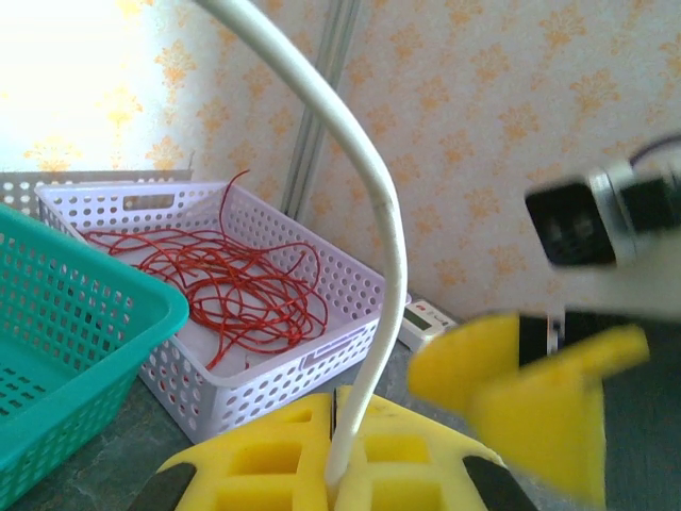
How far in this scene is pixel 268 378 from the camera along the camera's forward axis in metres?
0.313

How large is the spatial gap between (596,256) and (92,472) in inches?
12.75

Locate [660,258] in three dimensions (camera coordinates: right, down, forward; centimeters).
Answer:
(12.8, 0.1, 16.3)

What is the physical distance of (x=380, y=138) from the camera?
715mm

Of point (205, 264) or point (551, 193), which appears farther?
point (205, 264)

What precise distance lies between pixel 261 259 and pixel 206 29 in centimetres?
31.5

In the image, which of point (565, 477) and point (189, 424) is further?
point (189, 424)

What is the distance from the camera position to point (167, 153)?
0.595m

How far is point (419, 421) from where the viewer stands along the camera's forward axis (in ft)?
0.244

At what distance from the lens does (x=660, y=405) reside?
11.7 centimetres

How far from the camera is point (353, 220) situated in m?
0.780

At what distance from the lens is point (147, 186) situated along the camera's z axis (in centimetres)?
51.8

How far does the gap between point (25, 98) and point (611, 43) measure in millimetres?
676

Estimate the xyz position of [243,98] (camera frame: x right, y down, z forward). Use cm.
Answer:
(-14.3, -24.6, 64.9)

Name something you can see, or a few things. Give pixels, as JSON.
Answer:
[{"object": "white cable", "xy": [395, 258]}]

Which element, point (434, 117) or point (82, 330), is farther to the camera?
point (434, 117)

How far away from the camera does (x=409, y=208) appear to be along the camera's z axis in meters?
0.707

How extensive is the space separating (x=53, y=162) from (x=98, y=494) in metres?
0.387
